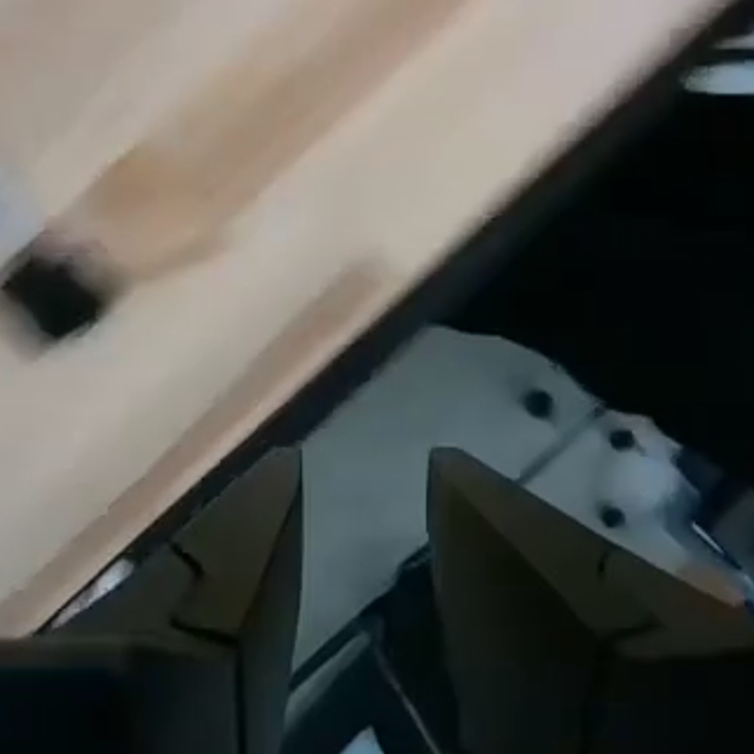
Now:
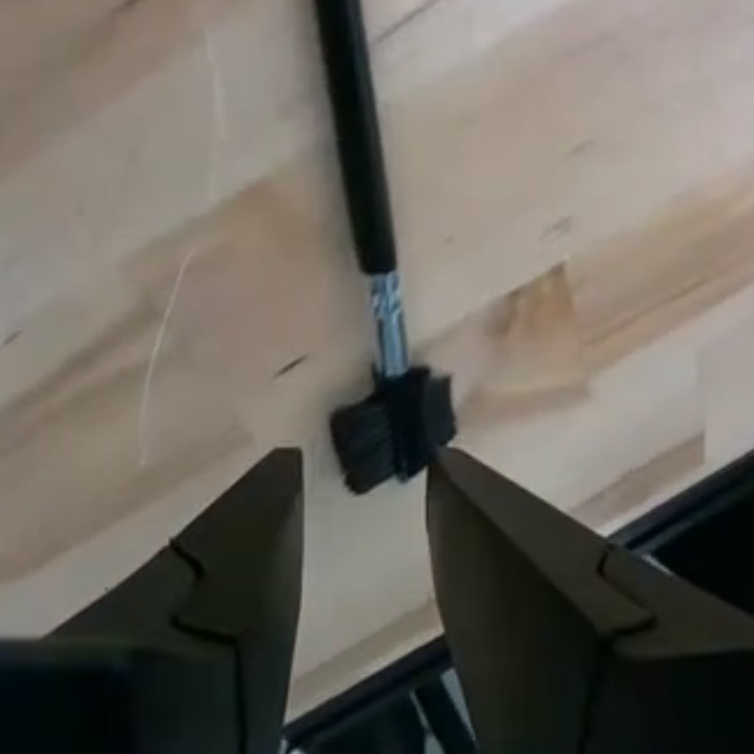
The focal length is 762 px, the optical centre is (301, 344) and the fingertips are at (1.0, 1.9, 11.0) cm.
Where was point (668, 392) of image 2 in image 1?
[306, 229]
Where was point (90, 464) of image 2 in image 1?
out of view
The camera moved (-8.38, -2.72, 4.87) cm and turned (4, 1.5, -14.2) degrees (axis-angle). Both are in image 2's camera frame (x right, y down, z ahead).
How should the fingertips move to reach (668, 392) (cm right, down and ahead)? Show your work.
Match in image 1: (306, 229)
Lens distortion: small
With the camera's turn undone = (306, 229) rotated by (-4, -1.5, 14.2) degrees = (308, 285)
Disparity in x = 308 - 668 = -360 px
Pixels from centre = 308 - 301 = 7 px
Depth = (focal length × move right - pixels from centre × move ahead) / disparity = (762 × (-8.38) - 7 × 4.87) / (-360) = (-6385.56 - 34.09) / (-360) = -6419.65 / (-360) = 17.8 cm
Right of the camera = (x - centre x) × depth / focal length = (668 - 301) × 17.8 / 762 = 8.6 cm
Down from the camera = (y - centre y) × depth / focal length = (392 - 344) × 17.8 / 762 = 1.1 cm
Offset = (right, down, depth) - fingertips = (8.6, 1.1, 17.8) - (1.0, 1.9, 11.0) = (7.6, -0.8, 6.8) cm
Is that point where the fingertips would close? no
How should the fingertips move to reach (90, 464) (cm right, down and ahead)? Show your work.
Match in image 1: out of view, so can't triangulate
Depth ≈ 12.5 cm
Right of the camera = (x - centre x) × depth / focal length = (90 - 301) × 12.5 / 762 = -3.5 cm
Down from the camera = (y - centre y) × depth / focal length = (464 - 344) × 12.5 / 762 = 2.0 cm
Offset = (right, down, depth) - fingertips = (-3.5, 2.0, 12.5) - (1.0, 1.9, 11.0) = (-4.5, 0.1, 1.5) cm
Is that point where the fingertips would close? maybe
